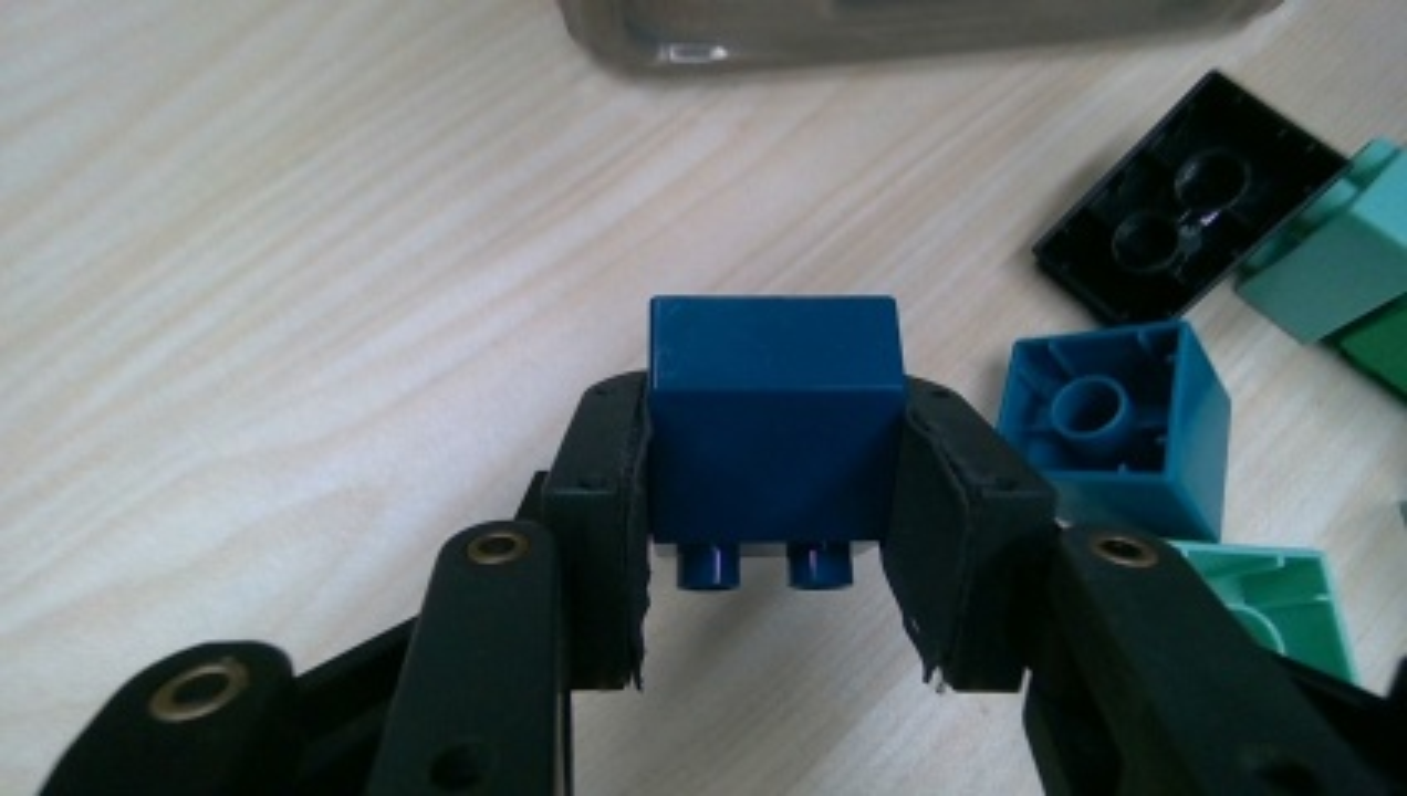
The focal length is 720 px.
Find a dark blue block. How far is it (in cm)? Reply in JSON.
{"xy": [774, 369], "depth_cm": 9.2}
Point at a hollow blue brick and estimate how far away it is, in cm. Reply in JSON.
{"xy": [1116, 406], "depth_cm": 13.3}
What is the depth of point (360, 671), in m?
0.067
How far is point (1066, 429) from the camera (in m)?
0.134
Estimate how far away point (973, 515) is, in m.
0.074
